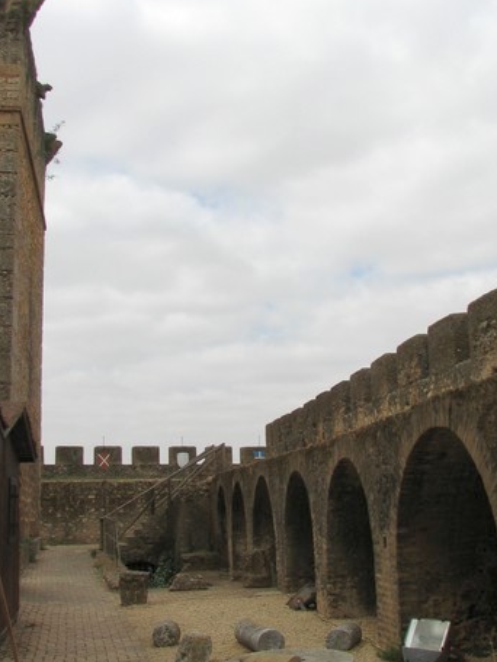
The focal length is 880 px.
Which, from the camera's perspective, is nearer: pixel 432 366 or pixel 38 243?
pixel 432 366

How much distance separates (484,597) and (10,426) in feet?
18.6

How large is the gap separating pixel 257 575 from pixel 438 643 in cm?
892

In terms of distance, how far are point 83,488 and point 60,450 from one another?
1539mm

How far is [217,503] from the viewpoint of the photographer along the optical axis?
946 inches

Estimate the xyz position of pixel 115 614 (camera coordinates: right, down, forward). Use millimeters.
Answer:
(-2081, 4448, 13771)

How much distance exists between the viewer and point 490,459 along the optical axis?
7063mm

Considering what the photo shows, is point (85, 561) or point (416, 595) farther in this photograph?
point (85, 561)

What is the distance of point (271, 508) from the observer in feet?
58.4

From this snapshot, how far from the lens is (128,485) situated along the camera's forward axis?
3040 centimetres

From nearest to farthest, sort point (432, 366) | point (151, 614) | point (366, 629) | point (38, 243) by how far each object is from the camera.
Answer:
point (432, 366), point (366, 629), point (151, 614), point (38, 243)

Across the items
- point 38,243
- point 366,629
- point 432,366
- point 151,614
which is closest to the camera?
point 432,366

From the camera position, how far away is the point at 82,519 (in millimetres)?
30628

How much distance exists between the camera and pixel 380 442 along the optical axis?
9938 millimetres

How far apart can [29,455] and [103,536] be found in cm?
1231

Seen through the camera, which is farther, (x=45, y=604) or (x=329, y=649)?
(x=45, y=604)

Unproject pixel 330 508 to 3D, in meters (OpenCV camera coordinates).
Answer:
(1.16, 2.52, 12.40)

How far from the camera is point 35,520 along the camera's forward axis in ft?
70.4

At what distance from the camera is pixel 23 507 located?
60.9ft

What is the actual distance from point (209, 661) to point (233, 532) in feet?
40.0

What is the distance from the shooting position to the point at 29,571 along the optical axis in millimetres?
20449

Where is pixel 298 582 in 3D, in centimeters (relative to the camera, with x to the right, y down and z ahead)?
(89, 446, 1552)

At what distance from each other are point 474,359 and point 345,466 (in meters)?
4.66
